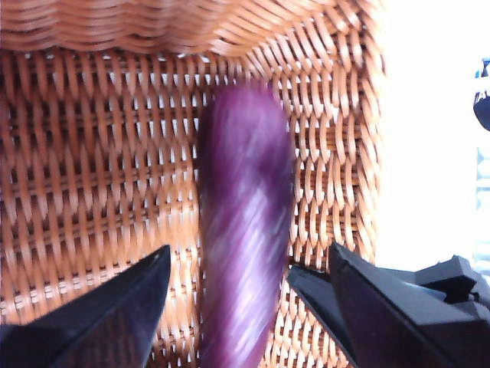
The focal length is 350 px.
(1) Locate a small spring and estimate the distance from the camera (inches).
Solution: I can't tell, because I don't see any small spring.
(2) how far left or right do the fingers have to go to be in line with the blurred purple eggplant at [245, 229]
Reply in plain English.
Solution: That's 0.1 inches left.
